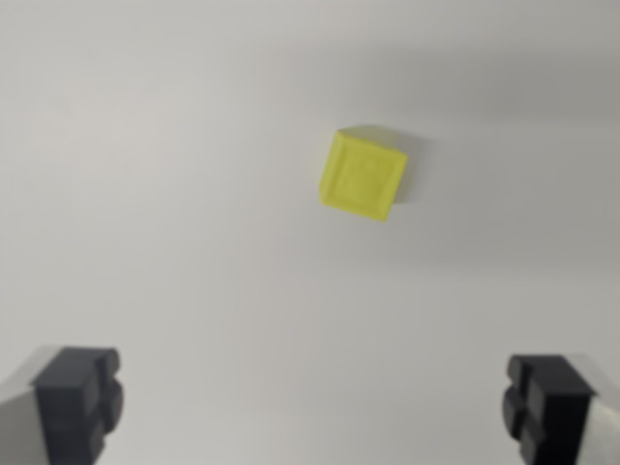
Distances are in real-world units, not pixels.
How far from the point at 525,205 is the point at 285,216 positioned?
0.21 m

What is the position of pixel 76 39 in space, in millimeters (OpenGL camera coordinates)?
(-191, 154, -390)

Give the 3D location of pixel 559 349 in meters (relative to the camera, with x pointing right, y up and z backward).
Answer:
(0.237, -0.113, -0.484)

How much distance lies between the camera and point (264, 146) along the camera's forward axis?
418 mm

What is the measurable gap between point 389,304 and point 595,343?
208mm

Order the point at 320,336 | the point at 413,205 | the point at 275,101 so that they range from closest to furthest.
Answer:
the point at 275,101 < the point at 413,205 < the point at 320,336

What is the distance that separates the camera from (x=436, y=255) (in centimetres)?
45.2

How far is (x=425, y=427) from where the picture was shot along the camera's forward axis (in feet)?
1.67

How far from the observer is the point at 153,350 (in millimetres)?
471

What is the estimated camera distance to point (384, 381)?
1.608ft

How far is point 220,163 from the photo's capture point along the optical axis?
421 mm

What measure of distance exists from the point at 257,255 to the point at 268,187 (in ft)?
0.21

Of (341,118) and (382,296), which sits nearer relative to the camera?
(341,118)

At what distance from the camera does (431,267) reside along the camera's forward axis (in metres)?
0.46

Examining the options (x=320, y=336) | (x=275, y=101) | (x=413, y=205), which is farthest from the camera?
(x=320, y=336)

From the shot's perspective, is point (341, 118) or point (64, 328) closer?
point (341, 118)

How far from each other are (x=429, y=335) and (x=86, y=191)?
340 mm

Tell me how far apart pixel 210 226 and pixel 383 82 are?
0.19 m

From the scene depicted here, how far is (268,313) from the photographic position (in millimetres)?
463

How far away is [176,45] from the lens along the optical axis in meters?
0.39

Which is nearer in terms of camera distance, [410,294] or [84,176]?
[84,176]

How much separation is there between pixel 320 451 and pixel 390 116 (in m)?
0.34

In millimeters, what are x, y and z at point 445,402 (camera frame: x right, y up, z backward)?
(129, -171, -500)
